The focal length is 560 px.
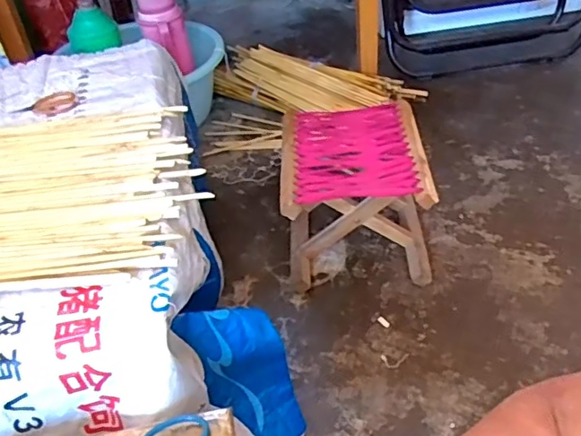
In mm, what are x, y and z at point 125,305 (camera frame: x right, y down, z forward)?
(-198, 105, 675)

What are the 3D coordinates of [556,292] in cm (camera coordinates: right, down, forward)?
(48.1, 13.4, 101.3)

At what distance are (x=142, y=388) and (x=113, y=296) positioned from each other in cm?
11.6

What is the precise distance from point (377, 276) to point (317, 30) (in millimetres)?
1198

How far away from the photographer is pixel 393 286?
41.62 inches

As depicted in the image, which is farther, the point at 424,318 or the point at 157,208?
the point at 424,318

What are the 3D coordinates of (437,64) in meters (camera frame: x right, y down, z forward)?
(0.428, -0.449, 1.637)

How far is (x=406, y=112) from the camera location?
1087mm

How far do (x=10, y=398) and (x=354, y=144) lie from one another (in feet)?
2.26

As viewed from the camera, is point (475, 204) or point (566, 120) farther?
point (566, 120)

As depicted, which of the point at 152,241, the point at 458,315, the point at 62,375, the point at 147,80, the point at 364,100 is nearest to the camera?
the point at 62,375

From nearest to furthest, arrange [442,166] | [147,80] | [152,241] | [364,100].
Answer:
[152,241] < [147,80] < [442,166] < [364,100]

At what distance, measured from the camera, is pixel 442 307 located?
101.7 cm

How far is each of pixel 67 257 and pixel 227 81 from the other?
0.99m

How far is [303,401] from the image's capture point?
0.90m

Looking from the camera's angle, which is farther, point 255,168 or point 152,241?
point 255,168

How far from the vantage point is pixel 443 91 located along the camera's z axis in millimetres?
1572

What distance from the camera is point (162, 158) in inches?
34.95

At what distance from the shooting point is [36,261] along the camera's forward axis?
729 mm

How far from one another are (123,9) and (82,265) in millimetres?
1572

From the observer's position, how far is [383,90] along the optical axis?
146.0cm

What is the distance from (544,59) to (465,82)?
0.25 metres

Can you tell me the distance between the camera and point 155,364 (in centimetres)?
64.8
